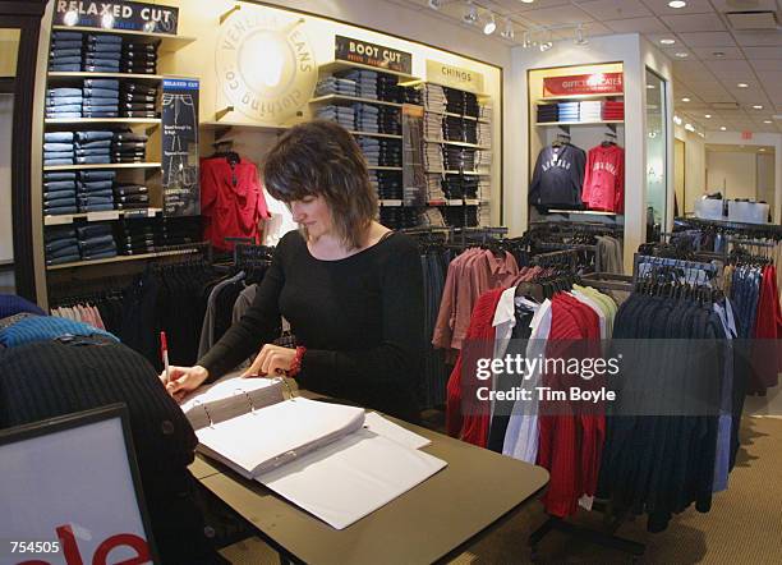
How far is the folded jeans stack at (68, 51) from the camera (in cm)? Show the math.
Endpoints: (66, 30), (66, 71)
Physical size ≈ 25.3 cm
Apparent size = 71 - 30 = 41 px
Focal length ≈ 620 px
Distance = focal length × physical size / apparent size = 620 × 25.3 / 41 = 382.6 cm
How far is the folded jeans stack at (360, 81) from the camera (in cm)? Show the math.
Endpoints: (340, 80), (377, 80)
Physical size ≈ 33.7 cm
Apparent size = 377 - 340 = 37 px
Distance = focal length × physical size / apparent size = 620 × 33.7 / 37 = 564.7 cm
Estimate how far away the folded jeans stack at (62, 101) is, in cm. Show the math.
Endpoints: (46, 103), (82, 103)
Physical size ≈ 22.9 cm
Apparent size = 82 - 46 = 36 px
Distance = focal length × physical size / apparent size = 620 × 22.9 / 36 = 394.4 cm
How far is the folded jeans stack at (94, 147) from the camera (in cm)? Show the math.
Endpoints: (74, 147), (112, 147)
Physical size ≈ 24.4 cm
Apparent size = 112 - 74 = 38 px
Distance = focal length × physical size / apparent size = 620 × 24.4 / 38 = 398.1 cm
